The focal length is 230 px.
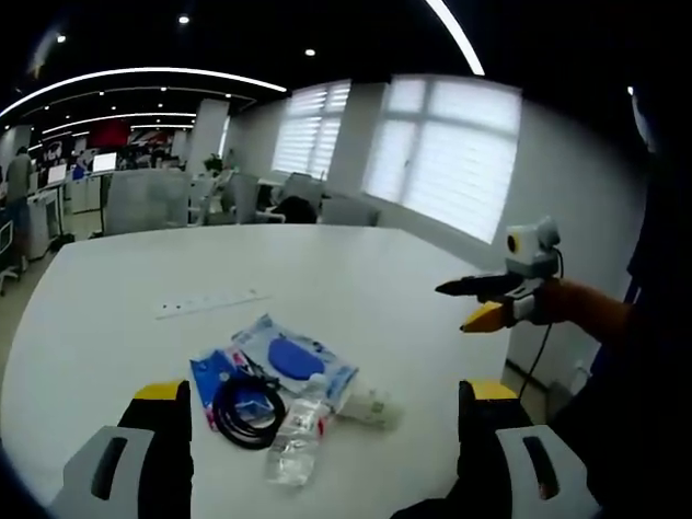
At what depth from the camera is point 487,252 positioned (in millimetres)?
1903

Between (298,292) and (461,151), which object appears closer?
(298,292)

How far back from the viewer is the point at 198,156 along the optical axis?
14.784ft

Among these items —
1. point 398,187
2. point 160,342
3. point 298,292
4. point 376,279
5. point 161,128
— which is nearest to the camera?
point 160,342

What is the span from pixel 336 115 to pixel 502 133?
2439 millimetres

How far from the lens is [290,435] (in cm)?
21.6

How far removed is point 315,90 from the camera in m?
3.38

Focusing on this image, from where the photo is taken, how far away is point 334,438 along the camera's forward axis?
267mm

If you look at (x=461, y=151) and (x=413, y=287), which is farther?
(x=461, y=151)

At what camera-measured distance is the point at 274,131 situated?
4.33 m

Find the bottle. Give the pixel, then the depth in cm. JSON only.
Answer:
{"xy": [295, 434], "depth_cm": 21.9}

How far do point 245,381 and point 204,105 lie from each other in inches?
253.20

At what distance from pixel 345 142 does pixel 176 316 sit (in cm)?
320.7

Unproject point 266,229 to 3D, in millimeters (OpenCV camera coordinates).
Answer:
(-375, -146, 1054)

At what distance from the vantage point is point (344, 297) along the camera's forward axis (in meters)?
0.65

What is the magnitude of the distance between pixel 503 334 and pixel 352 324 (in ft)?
1.82

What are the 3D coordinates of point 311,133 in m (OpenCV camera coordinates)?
(-0.564, -2.183, 3.549)

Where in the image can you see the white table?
(126, 280)

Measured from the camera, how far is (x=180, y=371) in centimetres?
28.7
